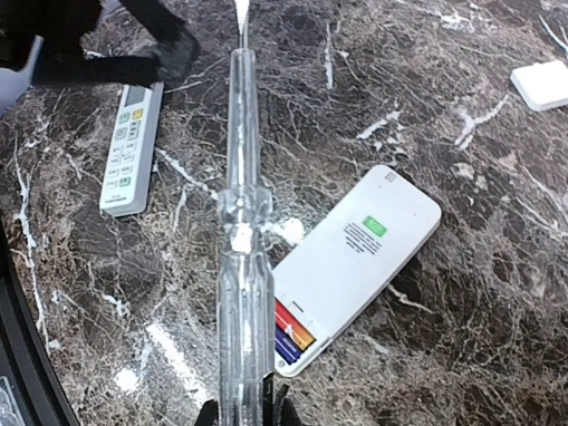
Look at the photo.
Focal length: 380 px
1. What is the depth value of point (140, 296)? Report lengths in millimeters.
261 millimeters.
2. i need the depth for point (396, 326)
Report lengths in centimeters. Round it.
21 centimeters.
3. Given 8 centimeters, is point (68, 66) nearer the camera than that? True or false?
False.
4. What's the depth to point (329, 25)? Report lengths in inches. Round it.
13 inches.
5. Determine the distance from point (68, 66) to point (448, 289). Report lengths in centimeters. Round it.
23 centimeters.
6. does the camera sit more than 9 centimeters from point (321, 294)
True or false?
True.
